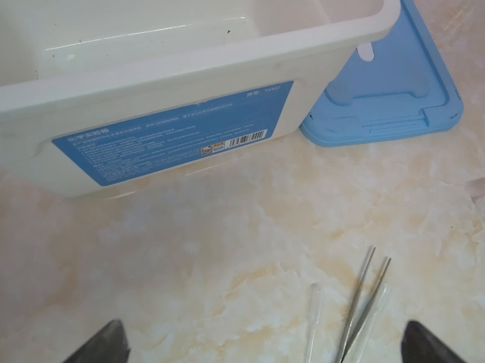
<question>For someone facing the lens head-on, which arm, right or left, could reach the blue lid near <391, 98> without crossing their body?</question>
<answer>left</answer>
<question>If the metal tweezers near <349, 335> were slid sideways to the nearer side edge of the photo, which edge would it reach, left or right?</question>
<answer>right</answer>
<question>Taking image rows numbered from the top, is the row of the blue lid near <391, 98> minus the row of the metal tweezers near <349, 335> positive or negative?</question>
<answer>negative</answer>
